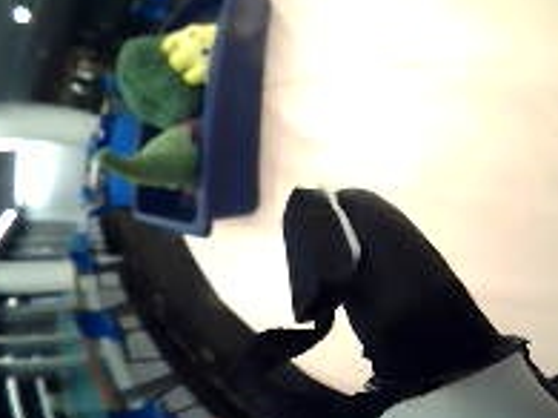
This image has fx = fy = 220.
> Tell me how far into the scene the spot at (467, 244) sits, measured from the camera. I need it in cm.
15.4 centimetres
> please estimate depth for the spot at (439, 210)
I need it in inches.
6.6 inches
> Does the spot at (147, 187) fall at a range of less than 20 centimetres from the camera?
no
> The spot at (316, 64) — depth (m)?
0.226 metres
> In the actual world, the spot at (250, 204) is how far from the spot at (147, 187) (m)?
0.216 metres
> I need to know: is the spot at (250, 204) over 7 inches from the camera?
yes
